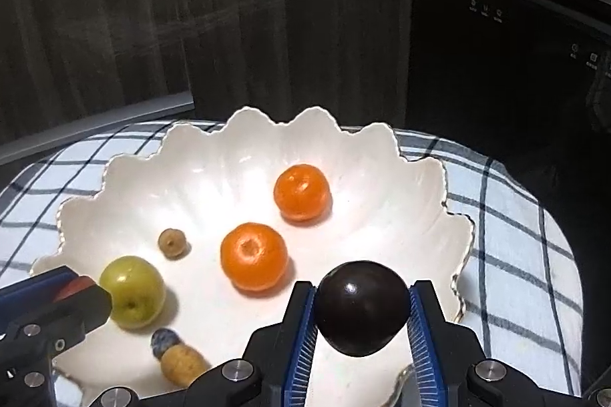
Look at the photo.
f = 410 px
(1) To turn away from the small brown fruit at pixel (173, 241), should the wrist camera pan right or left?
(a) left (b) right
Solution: b
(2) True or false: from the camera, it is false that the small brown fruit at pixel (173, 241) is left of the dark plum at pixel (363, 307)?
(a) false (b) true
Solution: a
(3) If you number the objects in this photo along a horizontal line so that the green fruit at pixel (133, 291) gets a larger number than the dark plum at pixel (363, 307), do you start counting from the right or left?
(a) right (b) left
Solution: a
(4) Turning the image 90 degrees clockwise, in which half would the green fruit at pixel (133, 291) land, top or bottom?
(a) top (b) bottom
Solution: a
